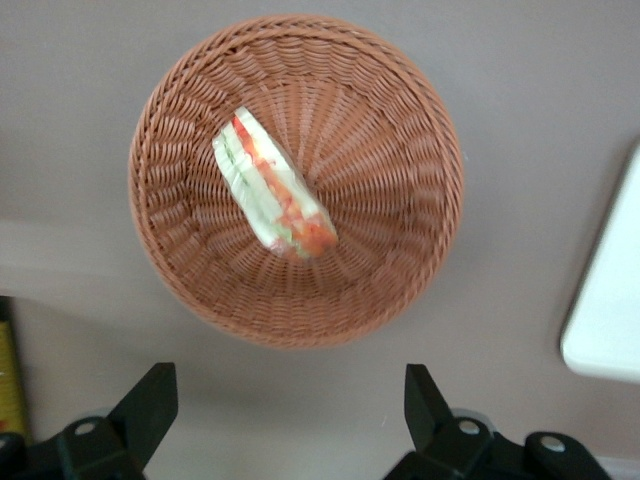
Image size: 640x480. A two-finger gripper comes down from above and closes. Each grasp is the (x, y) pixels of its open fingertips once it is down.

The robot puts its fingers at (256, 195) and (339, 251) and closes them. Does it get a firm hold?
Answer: No

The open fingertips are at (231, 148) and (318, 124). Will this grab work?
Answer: No

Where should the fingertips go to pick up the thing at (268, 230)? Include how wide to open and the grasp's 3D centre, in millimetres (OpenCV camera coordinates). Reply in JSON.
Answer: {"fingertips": [[248, 229], [306, 169]], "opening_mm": 69, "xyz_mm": [-37, -37, 314]}

